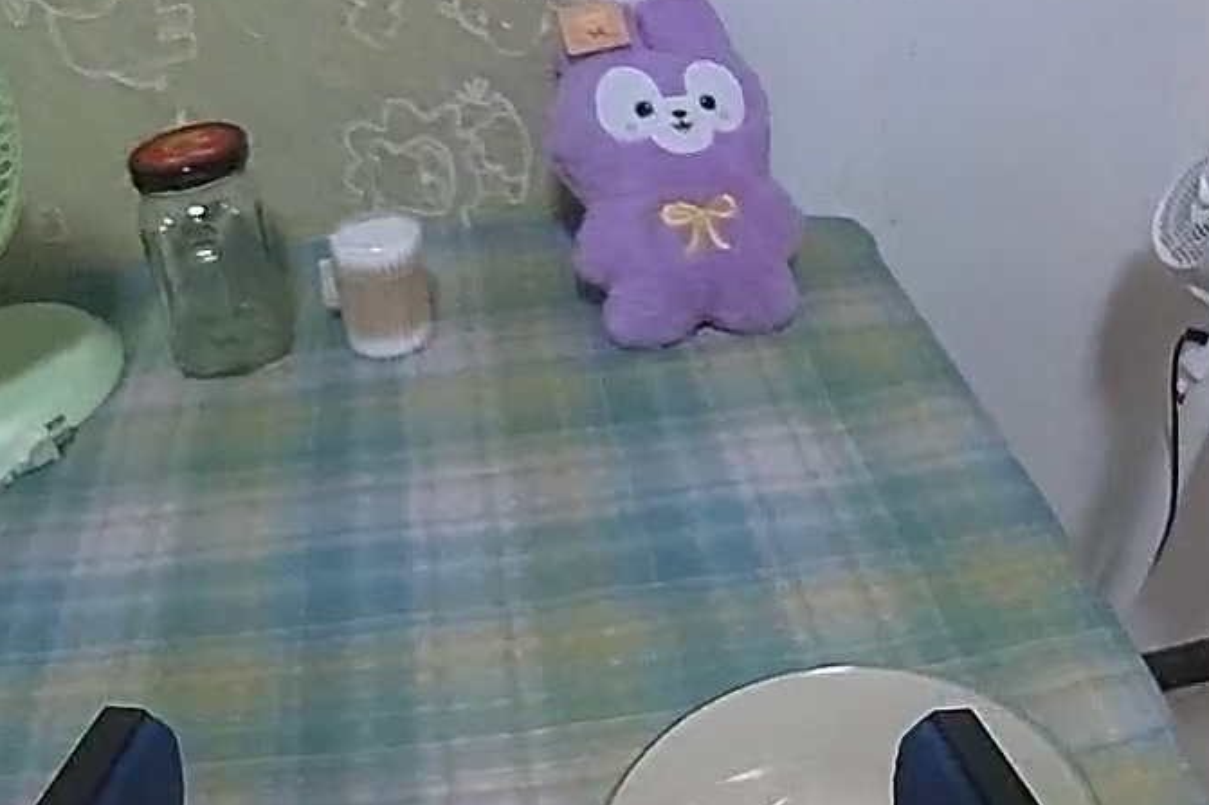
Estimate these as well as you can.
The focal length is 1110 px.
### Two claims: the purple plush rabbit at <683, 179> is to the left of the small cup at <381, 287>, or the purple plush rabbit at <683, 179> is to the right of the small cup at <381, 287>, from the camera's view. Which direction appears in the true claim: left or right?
right

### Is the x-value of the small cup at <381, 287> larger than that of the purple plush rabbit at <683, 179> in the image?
no

